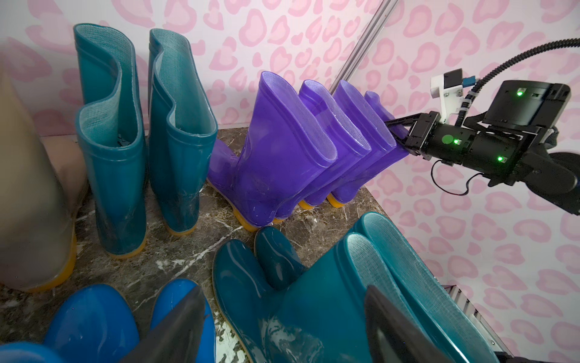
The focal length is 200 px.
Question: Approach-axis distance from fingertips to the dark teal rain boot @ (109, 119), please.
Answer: ~110 millimeters.

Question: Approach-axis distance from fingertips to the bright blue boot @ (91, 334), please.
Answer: ~77 millimeters.

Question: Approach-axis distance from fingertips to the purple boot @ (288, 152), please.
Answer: ~209 millimeters.

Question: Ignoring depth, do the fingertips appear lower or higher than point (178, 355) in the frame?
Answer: Higher.

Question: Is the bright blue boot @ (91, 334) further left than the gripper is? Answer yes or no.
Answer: Yes.

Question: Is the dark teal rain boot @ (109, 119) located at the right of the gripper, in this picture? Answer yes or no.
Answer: No.

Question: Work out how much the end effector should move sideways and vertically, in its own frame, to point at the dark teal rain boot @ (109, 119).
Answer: Left 144 millimeters; up 55 millimeters.

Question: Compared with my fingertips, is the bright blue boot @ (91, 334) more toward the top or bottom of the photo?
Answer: Bottom.

